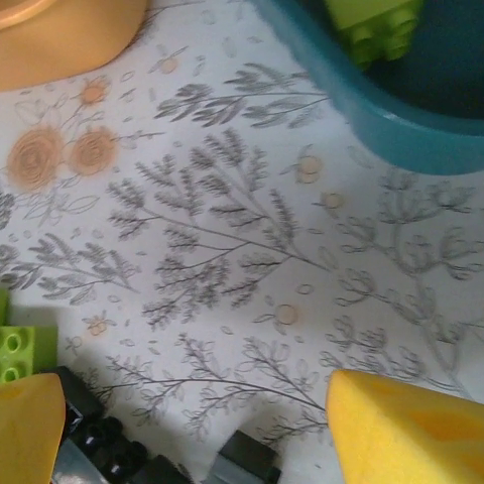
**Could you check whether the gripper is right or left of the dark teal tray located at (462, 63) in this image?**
left

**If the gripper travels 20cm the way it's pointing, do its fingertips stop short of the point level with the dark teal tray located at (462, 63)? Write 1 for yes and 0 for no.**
0

